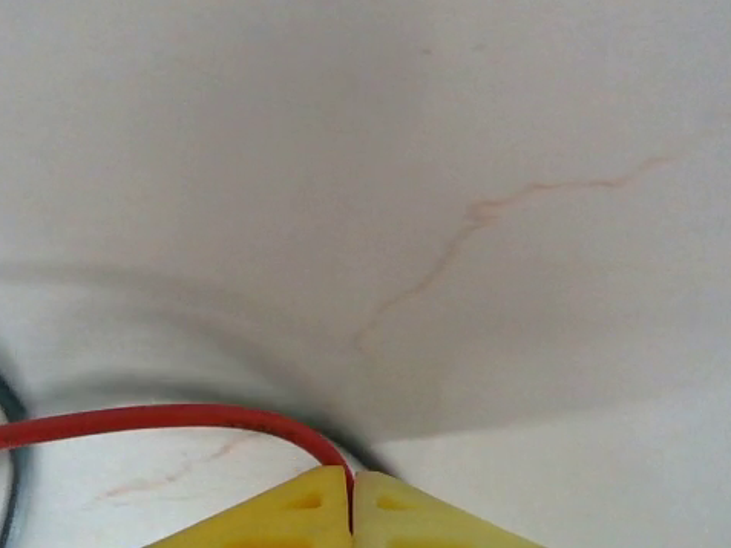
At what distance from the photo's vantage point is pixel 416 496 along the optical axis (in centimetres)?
8.2

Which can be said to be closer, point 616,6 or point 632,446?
point 616,6

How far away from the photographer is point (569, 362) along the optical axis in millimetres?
103

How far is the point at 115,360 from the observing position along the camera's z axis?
97 mm

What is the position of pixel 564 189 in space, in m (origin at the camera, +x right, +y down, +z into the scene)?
(0.030, -0.013, 0.093)

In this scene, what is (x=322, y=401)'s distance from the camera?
102mm

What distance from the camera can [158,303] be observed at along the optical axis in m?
0.09

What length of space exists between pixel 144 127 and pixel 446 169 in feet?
0.14

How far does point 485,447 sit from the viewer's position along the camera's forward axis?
10.7 cm

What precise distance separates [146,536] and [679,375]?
10.0cm

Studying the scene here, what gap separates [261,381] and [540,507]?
0.189 feet

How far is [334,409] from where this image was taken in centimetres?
10.3

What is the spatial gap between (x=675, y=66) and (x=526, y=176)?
26mm

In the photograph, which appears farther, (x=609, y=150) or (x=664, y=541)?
(x=664, y=541)

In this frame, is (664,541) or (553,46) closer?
(553,46)

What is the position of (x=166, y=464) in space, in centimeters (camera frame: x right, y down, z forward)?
(-3.5, 3.4, 10.4)

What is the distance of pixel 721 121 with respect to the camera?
3.58 inches

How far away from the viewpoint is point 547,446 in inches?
4.25

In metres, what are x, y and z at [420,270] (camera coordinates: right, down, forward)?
(0.009, -0.001, 0.096)

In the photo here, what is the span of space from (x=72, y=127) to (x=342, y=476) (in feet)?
0.21

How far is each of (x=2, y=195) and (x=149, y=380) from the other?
3.6 centimetres
